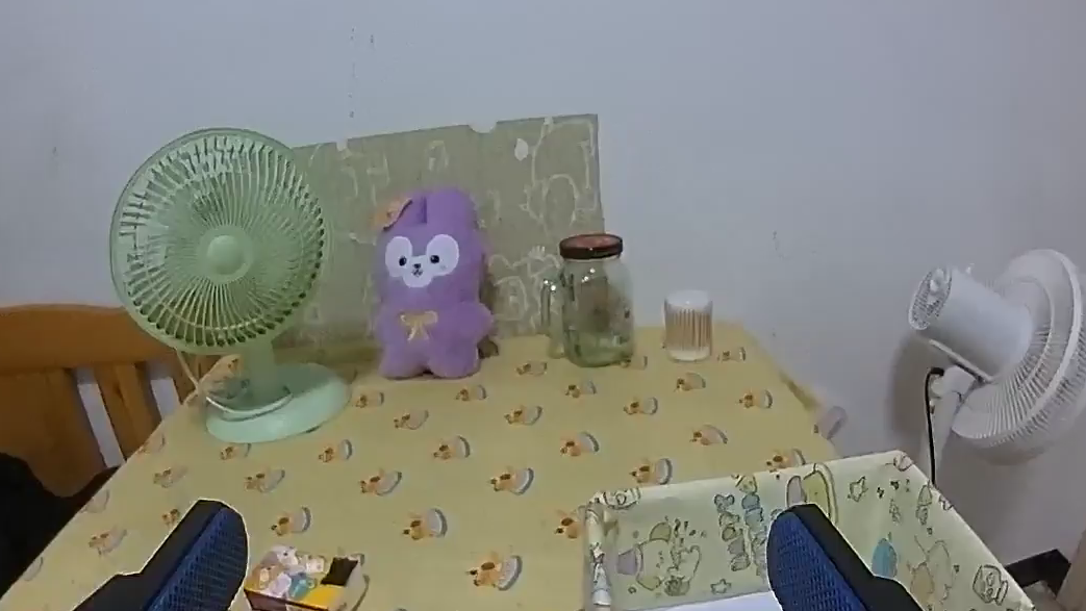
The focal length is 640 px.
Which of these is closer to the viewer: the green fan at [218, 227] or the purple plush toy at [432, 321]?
The green fan.
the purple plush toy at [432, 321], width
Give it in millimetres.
122mm
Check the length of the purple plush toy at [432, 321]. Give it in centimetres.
I'd put the purple plush toy at [432, 321] at 22.4cm.
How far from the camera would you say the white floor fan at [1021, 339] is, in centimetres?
I'd estimate 60.5cm.
